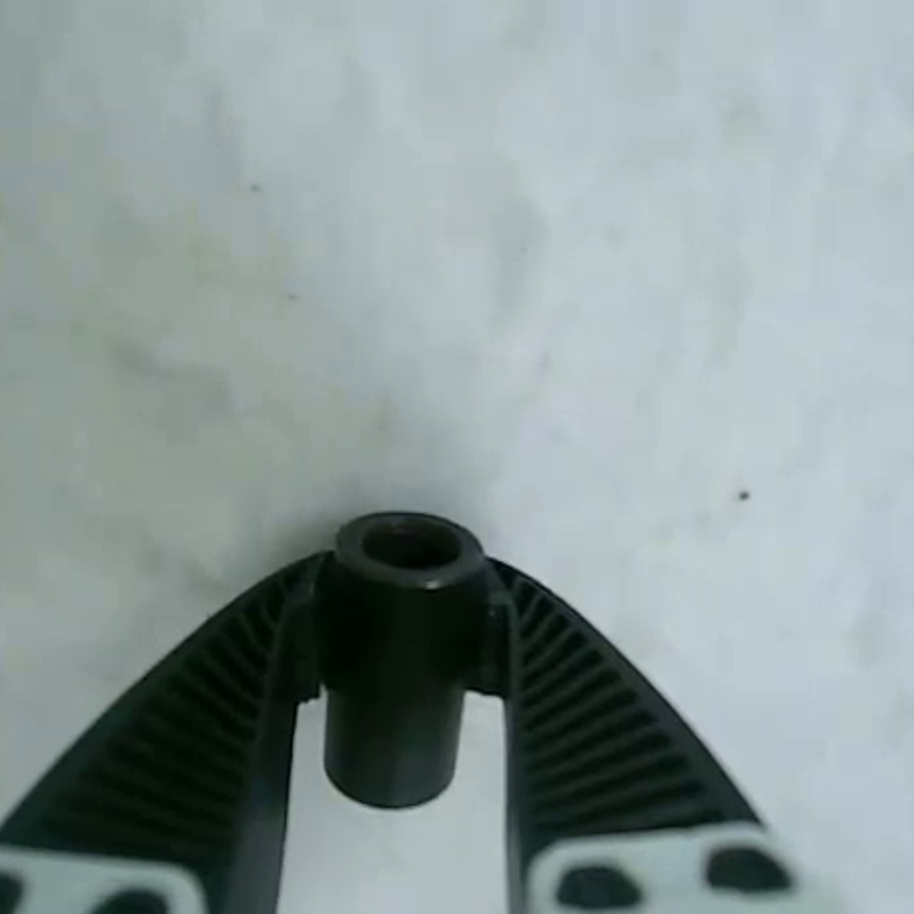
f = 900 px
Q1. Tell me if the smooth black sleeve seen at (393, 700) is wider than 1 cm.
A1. yes

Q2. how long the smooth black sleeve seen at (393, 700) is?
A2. 4.1 cm

